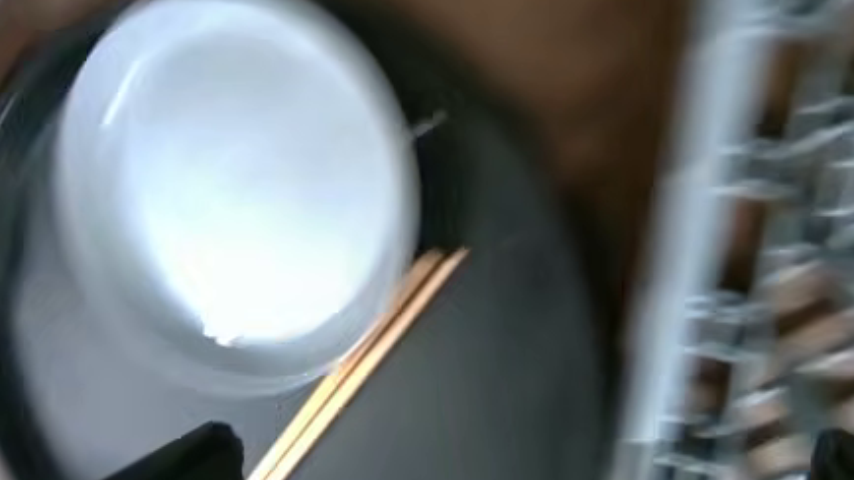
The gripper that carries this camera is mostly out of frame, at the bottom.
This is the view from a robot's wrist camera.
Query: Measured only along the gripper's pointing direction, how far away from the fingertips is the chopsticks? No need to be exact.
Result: 19cm.
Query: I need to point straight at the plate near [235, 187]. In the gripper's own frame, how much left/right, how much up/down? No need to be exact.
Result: Left 14cm, down 4cm.
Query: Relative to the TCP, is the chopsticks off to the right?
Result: No.
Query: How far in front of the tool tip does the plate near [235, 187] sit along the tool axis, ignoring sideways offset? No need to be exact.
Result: 22cm.
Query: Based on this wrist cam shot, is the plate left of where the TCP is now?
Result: Yes.
